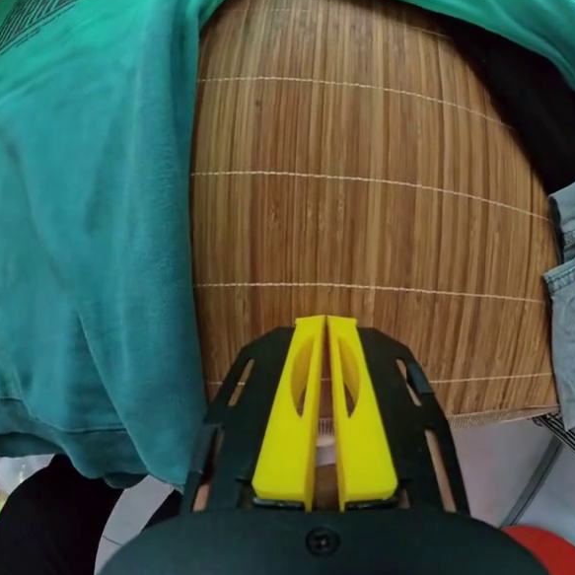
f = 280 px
> How far from the spot at pixel (161, 356) is the spot at pixel (246, 434)?
a: 9.6 centimeters
b: 2.6 centimeters
c: 4.0 centimeters
d: 6.2 centimeters
a
> How far from the spot at pixel (422, 160) is the spot at pixel (493, 388)?
a: 5.6 centimeters
b: 31.5 centimeters
c: 17.7 centimeters
d: 10.0 centimeters
c
> How far from the spot at pixel (332, 568) is the spot at pixel (492, 266)?
a: 9.1 centimeters
b: 28.0 centimeters
c: 13.3 centimeters
d: 19.3 centimeters
d
> i need the depth for the spot at pixel (246, 434)
a: 10.6 centimeters
b: 6.8 centimeters
b
